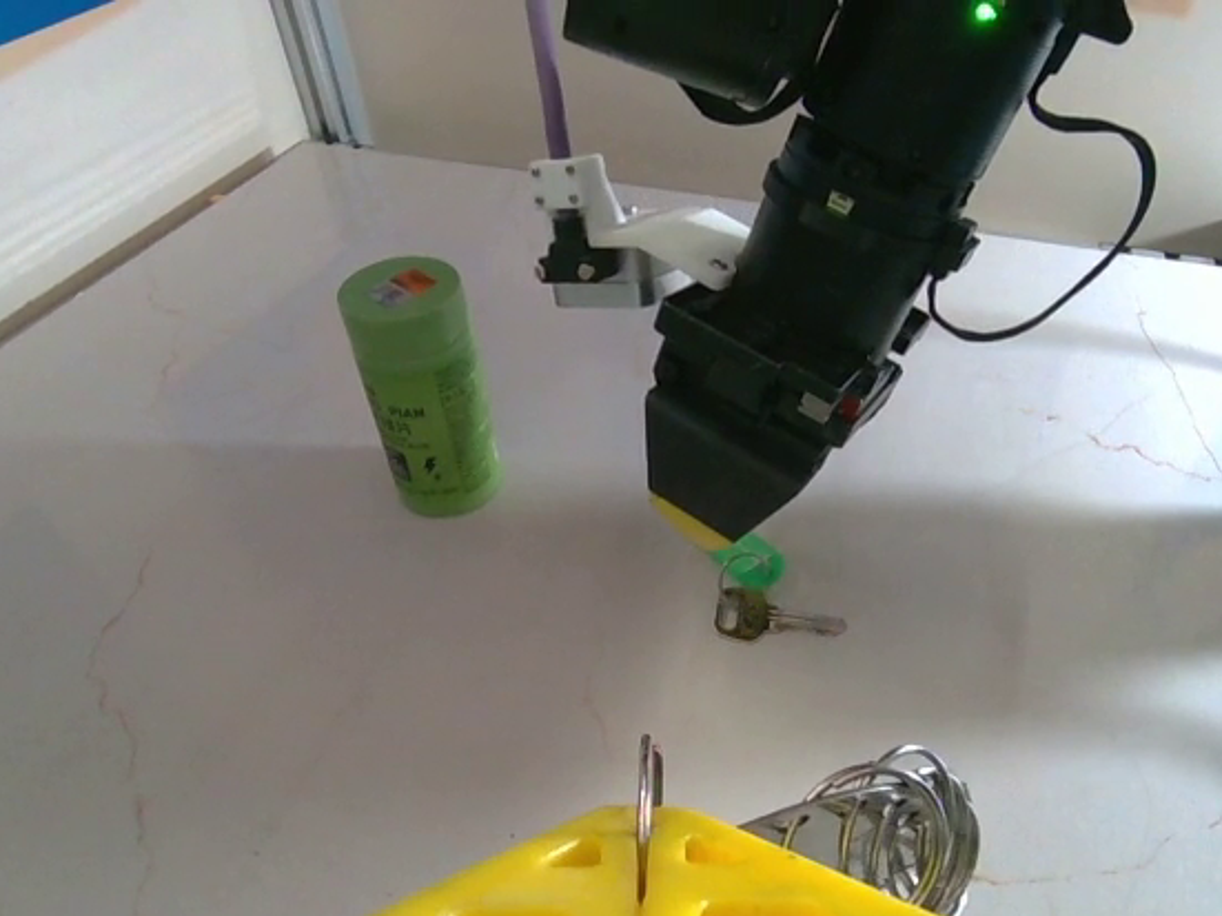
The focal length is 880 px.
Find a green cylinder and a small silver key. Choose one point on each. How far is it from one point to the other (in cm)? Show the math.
Green cylinder: at (404, 304), depth ≈ 33.6 cm
Small silver key: at (746, 615), depth ≈ 35.2 cm
Difference in the image plane ≈ 18.0 cm
Depth difference = 35.2 - 33.6 = 1.6 cm
Total distance = √(difference in the image plane² + depth difference²) = √(18.0² + 1.6²) = 18.1 cm
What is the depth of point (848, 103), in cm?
23.0
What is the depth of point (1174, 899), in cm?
27.2
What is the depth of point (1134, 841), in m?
0.285
